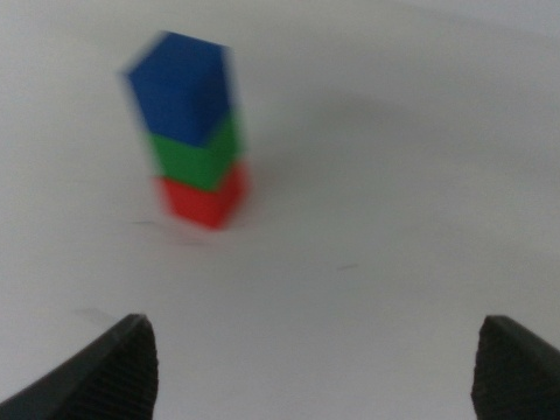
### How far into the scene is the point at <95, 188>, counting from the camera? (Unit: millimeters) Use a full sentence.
The depth of the point at <95, 188> is 473 mm.

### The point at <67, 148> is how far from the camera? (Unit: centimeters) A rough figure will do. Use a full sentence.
From the viewpoint of this photo, the point at <67, 148> is 50 cm away.

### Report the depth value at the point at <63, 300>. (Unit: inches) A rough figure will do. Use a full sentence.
The range from the camera to the point at <63, 300> is 16 in.

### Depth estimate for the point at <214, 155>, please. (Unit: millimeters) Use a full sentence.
Along the camera's viewing axis, the point at <214, 155> is 372 mm out.

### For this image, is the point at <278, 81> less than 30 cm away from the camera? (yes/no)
No.

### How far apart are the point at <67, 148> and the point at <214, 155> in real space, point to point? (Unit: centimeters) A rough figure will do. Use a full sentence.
Between the point at <67, 148> and the point at <214, 155>, the distance is 20 cm.

